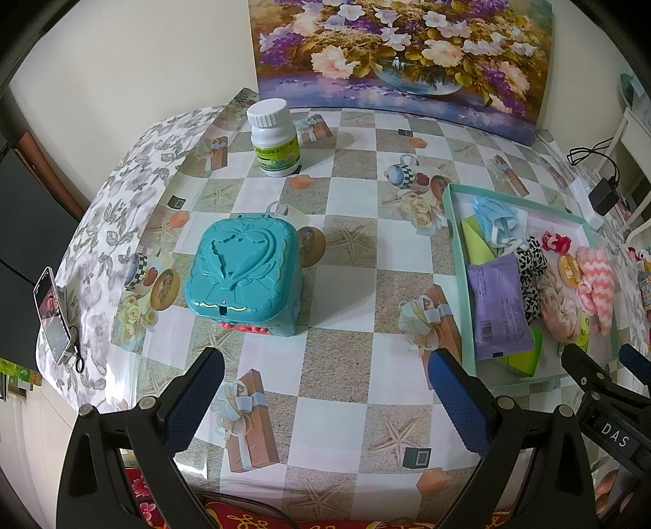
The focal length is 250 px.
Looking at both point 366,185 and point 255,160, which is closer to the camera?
point 366,185

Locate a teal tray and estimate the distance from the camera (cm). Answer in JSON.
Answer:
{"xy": [452, 212], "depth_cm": 24.4}

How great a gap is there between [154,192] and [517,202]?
1.892 feet

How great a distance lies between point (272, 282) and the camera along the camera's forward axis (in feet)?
0.525

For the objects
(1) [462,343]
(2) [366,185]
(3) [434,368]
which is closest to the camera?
(3) [434,368]

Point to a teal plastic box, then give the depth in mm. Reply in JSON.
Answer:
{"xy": [243, 270], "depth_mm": 162}

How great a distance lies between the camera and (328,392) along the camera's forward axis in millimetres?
207

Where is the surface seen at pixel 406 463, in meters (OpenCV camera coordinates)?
(0.073, 0.163, 0.169)

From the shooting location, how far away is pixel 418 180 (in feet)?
1.004

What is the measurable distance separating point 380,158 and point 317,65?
240 millimetres

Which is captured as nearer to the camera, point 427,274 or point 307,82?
point 427,274

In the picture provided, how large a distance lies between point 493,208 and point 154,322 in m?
0.399

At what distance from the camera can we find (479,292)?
19.9 cm

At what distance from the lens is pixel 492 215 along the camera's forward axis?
0.208 m

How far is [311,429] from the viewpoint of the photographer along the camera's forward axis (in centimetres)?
19.3

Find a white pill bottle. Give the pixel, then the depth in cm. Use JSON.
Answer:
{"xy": [273, 138], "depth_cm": 26.0}

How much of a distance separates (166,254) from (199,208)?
80 mm

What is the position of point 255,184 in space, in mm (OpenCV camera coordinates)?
(-96, -134, 322)

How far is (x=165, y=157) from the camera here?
393mm

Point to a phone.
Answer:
[51,313]

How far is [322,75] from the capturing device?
0.354 metres
